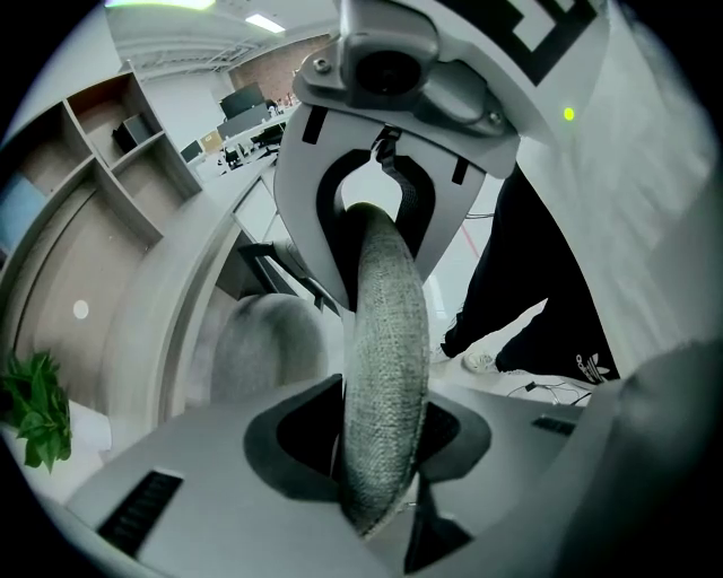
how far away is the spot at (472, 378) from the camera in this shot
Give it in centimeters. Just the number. 68.9
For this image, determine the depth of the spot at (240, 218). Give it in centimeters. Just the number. 37.4
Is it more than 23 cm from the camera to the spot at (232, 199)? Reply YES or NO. YES
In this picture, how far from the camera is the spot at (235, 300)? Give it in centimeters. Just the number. 69.2
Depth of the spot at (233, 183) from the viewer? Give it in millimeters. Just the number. 402
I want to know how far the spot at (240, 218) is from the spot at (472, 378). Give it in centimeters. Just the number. 111.4
